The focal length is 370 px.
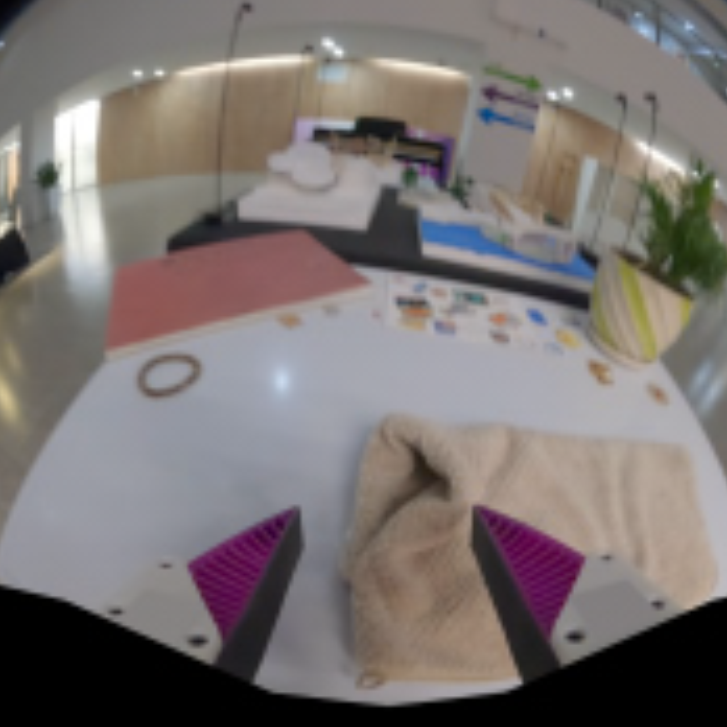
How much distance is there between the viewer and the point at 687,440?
1.125 ft

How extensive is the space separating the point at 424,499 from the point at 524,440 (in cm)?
12.9

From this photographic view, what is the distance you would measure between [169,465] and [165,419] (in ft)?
0.176

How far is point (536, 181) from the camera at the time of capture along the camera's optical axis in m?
4.584

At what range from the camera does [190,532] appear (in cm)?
22.0

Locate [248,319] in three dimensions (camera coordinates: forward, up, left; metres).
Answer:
(0.432, 0.054, 0.141)

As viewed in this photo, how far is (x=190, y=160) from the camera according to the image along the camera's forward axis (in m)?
4.782

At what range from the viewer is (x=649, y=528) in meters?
0.224

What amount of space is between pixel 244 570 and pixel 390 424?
0.195m

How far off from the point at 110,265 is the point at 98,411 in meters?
3.070

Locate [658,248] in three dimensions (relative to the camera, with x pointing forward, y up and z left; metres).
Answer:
(0.369, 0.168, -0.410)

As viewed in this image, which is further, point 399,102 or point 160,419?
point 399,102

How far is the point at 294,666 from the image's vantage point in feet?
0.517

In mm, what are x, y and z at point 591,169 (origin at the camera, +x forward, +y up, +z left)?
(4200, 3048, -3420)

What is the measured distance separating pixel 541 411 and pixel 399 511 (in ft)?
0.742

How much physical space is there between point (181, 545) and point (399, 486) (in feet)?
0.542

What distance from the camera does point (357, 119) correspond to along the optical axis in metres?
3.222

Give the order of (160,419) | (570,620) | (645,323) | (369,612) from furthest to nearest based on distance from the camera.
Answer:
(645,323), (160,419), (369,612), (570,620)

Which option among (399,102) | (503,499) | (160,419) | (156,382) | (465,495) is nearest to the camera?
(465,495)

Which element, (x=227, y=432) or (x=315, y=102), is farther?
(x=315, y=102)

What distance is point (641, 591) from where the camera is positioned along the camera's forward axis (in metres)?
0.064

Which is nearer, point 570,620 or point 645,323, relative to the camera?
point 570,620

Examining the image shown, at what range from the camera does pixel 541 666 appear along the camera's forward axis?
57 mm
